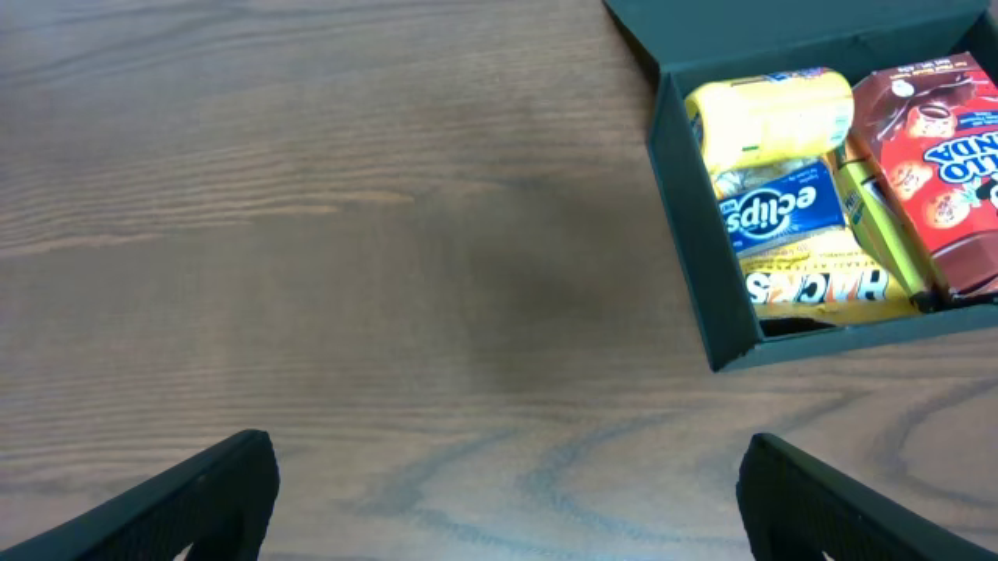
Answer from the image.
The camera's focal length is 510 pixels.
Scanning this photo from bottom to top, which do you reach first, the blue Eclipse pack at (782,212) or the lid at (688,31)? -> The blue Eclipse pack.
If the image were rotated by two quarter turns, would the lid at (688,31) sit on the right or left? -> Left.
